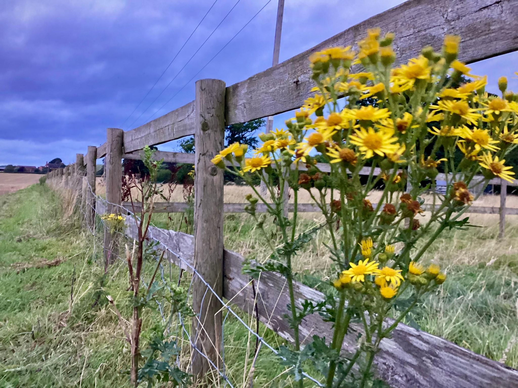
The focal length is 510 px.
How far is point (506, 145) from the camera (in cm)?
23.2
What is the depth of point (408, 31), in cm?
29.5
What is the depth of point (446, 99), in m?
0.22
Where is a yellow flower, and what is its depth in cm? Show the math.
Pixel: (458, 110)
Opposite edges: (430, 105), (480, 116)
Apparent size = √((480 − 430)² + (116 − 105)²) = 51 px
Actual size ≈ 2.2 cm
Distance = focal length × actual size ÷ apparent size = 510 × 2.2 ÷ 51 = 22.0 cm
